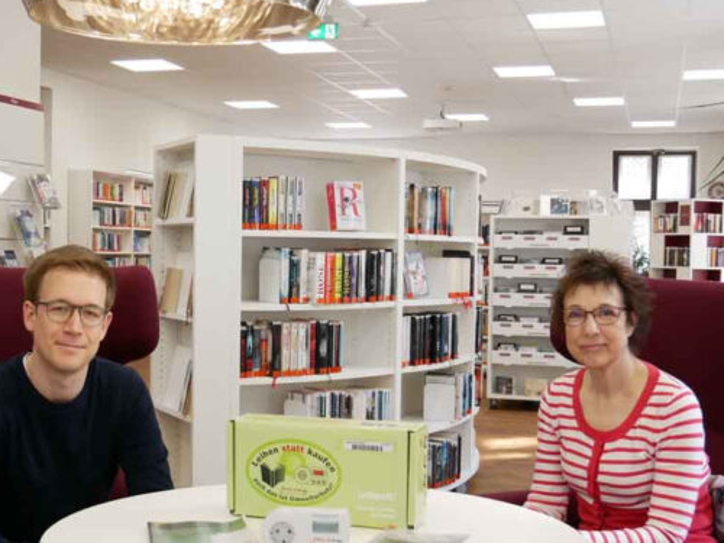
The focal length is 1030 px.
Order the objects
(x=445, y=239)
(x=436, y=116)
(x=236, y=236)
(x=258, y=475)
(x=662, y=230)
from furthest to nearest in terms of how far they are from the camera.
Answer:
(x=436, y=116)
(x=662, y=230)
(x=445, y=239)
(x=236, y=236)
(x=258, y=475)

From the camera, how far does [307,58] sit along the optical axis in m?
10.1

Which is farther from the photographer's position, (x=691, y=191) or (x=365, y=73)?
(x=691, y=191)

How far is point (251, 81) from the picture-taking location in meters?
11.6

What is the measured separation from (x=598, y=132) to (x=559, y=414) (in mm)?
13685

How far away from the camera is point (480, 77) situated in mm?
11136

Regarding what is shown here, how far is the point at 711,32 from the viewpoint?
8.90 m

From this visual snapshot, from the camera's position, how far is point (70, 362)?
81.8 inches

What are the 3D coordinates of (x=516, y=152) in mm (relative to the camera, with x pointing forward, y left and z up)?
(15829, -2315, 1787)

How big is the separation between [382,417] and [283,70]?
666 cm

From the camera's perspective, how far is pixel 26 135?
578cm

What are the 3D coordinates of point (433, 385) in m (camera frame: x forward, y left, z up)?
(5.20, -0.36, -0.57)

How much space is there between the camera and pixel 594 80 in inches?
443

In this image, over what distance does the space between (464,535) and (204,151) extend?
9.03 ft

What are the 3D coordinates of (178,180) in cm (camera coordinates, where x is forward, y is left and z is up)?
(453, 81, 40)

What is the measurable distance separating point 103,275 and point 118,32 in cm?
52

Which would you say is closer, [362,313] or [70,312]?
[70,312]

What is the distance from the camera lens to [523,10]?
822 cm

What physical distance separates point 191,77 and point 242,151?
291 inches

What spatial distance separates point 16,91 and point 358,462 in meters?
4.70

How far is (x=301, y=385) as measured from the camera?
4.82m

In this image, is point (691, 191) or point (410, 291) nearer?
point (410, 291)

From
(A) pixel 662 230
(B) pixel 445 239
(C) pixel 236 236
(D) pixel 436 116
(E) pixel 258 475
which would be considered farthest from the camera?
(D) pixel 436 116
